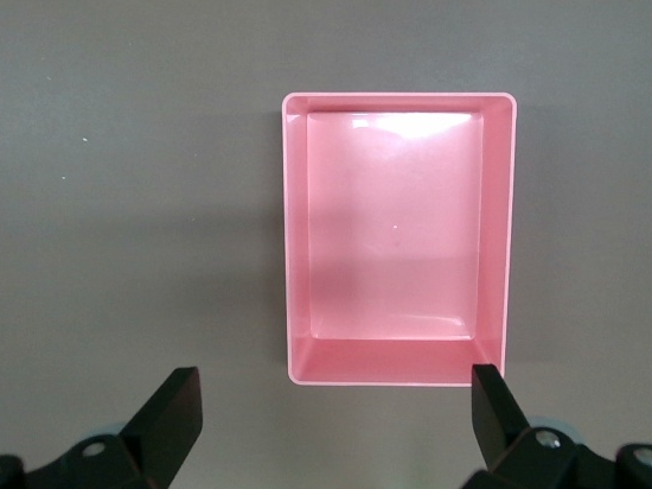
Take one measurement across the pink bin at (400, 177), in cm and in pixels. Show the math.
Real size ≈ 24.3 cm
Edges: (286, 239), (509, 239)
Size in pixels = 509 - 286 = 223 px
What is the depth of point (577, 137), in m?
0.565
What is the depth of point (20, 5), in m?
0.561
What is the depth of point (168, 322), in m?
0.613
